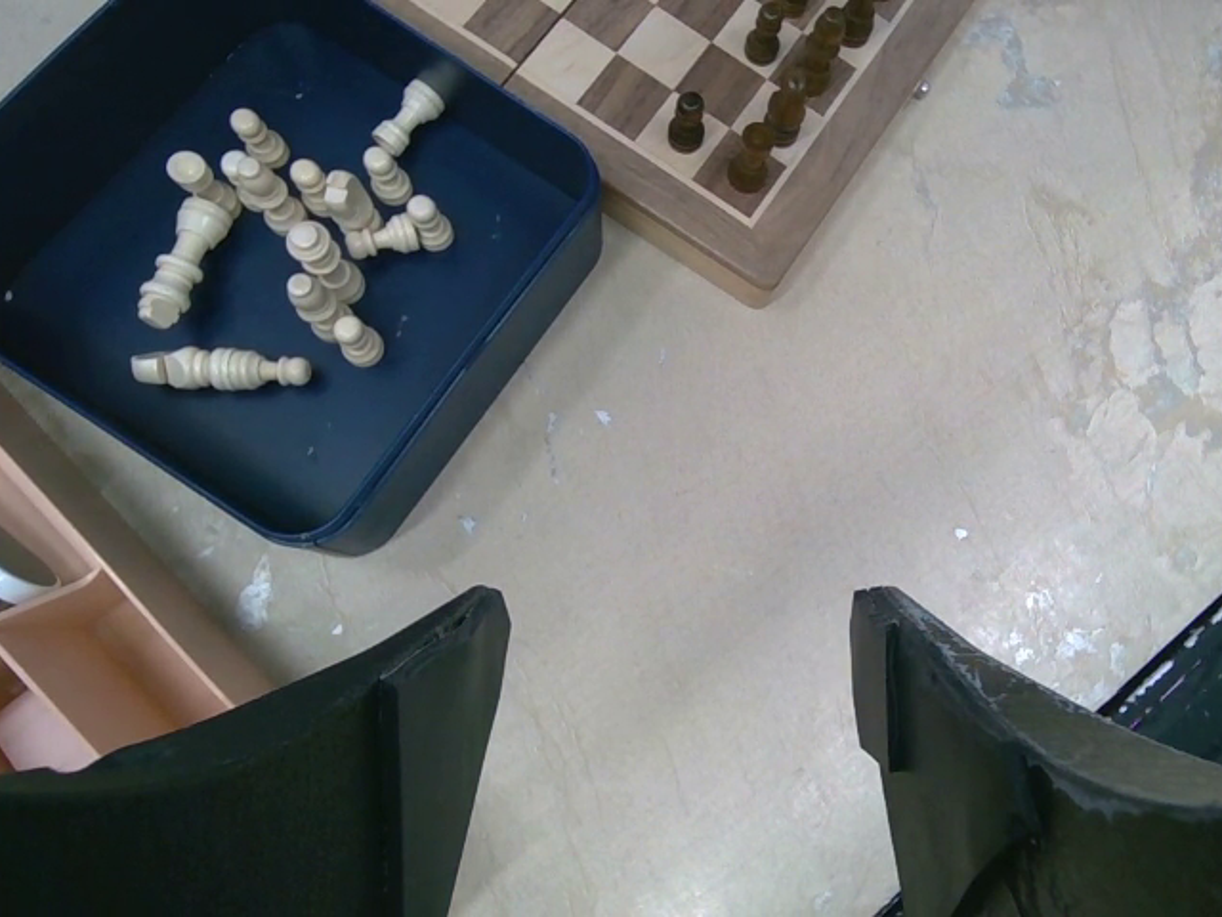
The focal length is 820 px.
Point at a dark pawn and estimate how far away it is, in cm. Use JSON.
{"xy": [751, 170], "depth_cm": 34.5}
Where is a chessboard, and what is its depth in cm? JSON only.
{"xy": [598, 58], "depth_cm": 35.4}
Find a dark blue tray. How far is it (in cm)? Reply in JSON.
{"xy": [42, 211], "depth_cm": 31.9}
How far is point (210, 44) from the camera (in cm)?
34.1
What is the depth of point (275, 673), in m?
0.316
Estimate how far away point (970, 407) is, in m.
0.376
